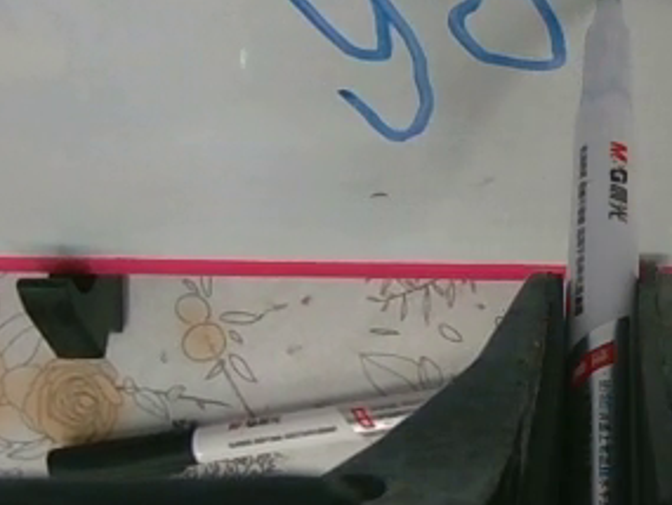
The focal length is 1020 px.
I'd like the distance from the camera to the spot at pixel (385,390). Maybe 30.6 centimetres.
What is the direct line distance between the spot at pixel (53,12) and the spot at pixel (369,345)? About 13.1 centimetres.
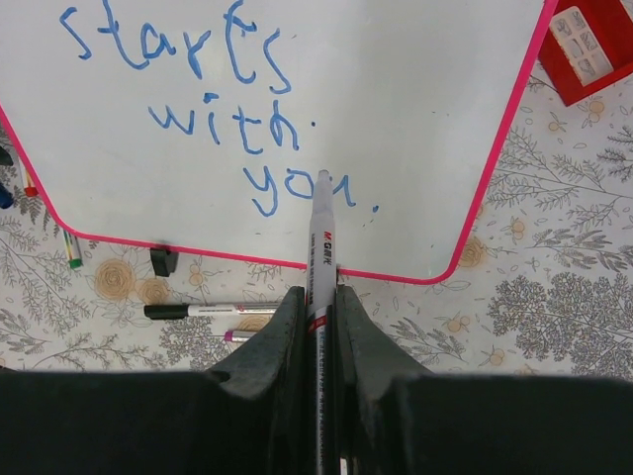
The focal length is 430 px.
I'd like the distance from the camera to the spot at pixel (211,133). Maybe 29.3 centimetres.
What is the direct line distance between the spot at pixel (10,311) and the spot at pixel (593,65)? About 59.5 centimetres.
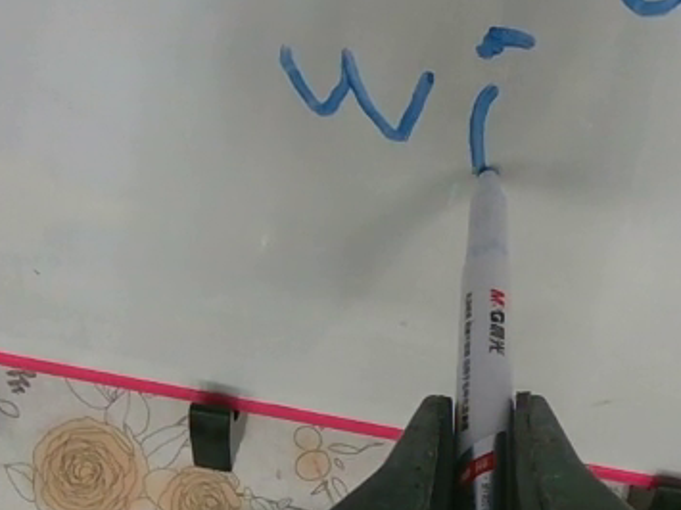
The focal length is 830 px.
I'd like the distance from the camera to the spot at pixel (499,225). Maybe 16.8 centimetres.
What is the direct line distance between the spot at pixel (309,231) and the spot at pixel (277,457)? About 11.8 centimetres.
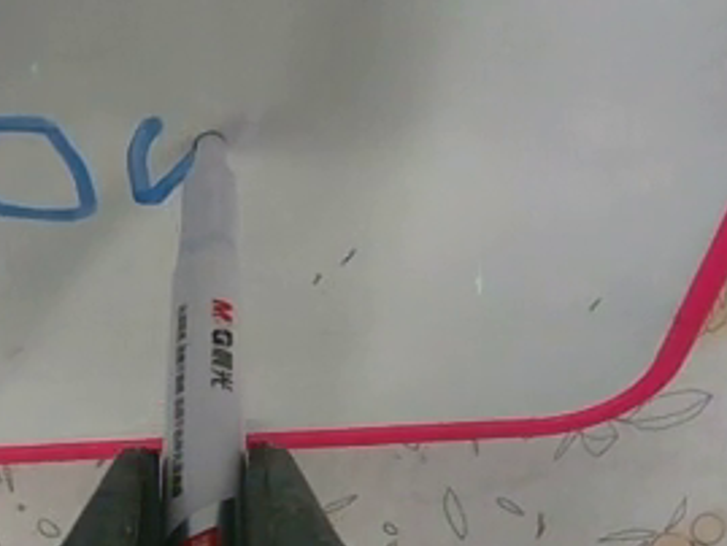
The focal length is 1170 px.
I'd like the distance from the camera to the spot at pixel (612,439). Maybe 29.5 centimetres.
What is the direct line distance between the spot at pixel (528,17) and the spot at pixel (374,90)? About 2.5 centimetres.
